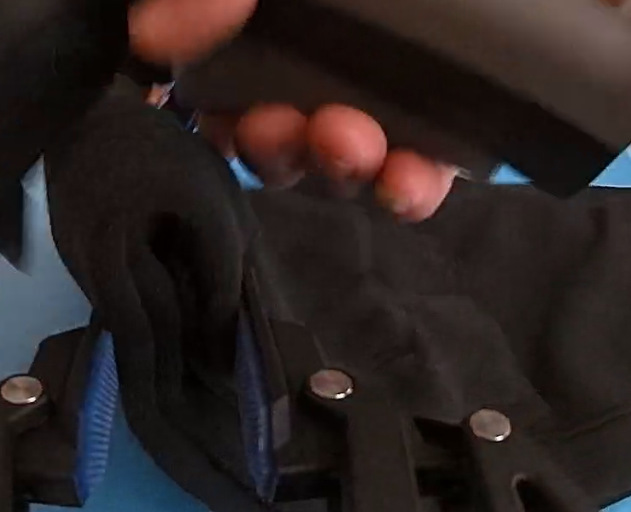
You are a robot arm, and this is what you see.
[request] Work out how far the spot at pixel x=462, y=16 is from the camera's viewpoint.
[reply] 3.4in
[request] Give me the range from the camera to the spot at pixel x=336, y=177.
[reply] 4.2in
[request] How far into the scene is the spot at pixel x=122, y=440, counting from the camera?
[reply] 9.9in
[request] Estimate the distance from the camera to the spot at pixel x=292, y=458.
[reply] 2.9in
